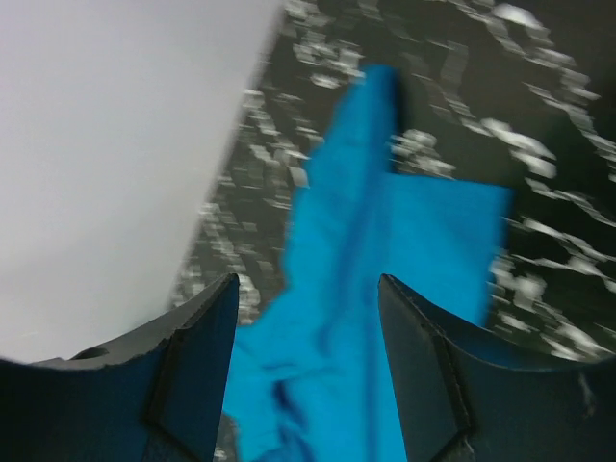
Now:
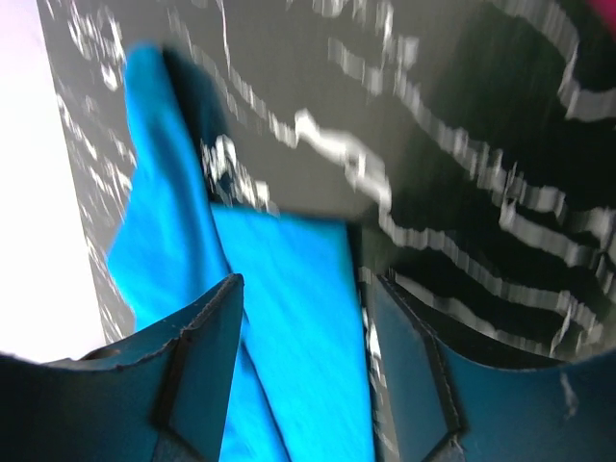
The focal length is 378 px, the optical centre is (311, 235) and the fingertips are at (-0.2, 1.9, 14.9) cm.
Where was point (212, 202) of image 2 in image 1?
[394, 169]
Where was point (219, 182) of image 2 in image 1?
[407, 159]
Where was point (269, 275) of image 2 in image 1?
[423, 222]
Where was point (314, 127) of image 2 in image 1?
[509, 131]
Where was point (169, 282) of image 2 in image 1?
[342, 215]
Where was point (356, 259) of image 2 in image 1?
[510, 213]
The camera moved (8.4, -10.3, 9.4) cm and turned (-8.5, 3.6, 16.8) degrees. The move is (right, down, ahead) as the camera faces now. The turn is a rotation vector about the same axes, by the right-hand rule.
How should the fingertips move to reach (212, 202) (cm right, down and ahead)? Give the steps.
Same point in image 1: (394, 169)
Lens distortion: small
Without the rotation = (394, 169) rotated by (8.5, -3.6, -16.8) degrees = (341, 92)
Parallax in x = 341 - 212 = 129 px
Pixels from centre = 341 - 311 = 30 px
Depth = (focal length * move right - pixels from centre * move ahead) / parallax = (378 * 8.4 - 30 * 9.4) / 129 = (3175.2 - 282) / 129 = 2893.2 / 129 = 22.4 cm
Right of the camera = (x - centre x) * depth / focal length = (212 - 311) * 22.4 / 378 = -5.9 cm
Down from the camera = (y - centre y) * depth / focal length = (202 - 235) * 22.4 / 378 = -2.0 cm
From the fingertips = (right, down, depth) - fingertips = (-5.9, -2.0, 22.4) - (-0.2, 1.9, 14.9) = (-5.7, -3.9, 7.5) cm
Would closing now pinch that exact spot? no
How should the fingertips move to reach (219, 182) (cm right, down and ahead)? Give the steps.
Same point in image 1: (407, 159)
Lens distortion: small
Without the rotation = (407, 159) rotated by (8.5, -3.6, -16.8) degrees = (351, 78)
Parallax in x = 351 - 219 = 132 px
Pixels from centre = 351 - 311 = 40 px
Depth = (focal length * move right - pixels from centre * move ahead) / parallax = (378 * 8.4 - 40 * 9.4) / 132 = (3175.2 - 376) / 132 = 2799.2 / 132 = 21.2 cm
Right of the camera = (x - centre x) * depth / focal length = (219 - 311) * 21.2 / 378 = -5.2 cm
Down from the camera = (y - centre y) * depth / focal length = (182 - 235) * 21.2 / 378 = -3.0 cm
From the fingertips = (right, down, depth) - fingertips = (-5.2, -3.0, 21.2) - (-0.2, 1.9, 14.9) = (-5.0, -4.9, 6.3) cm
Would closing now pinch that exact spot? no
